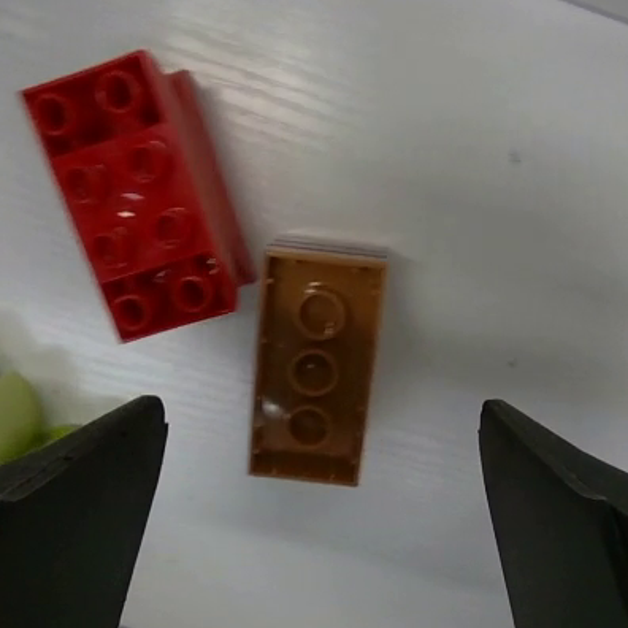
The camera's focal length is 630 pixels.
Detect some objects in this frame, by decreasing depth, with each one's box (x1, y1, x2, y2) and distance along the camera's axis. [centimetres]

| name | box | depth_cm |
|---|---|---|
| brown toy brick | [251, 241, 387, 485] | 16.3 |
| red toy brick | [22, 51, 255, 341] | 14.2 |

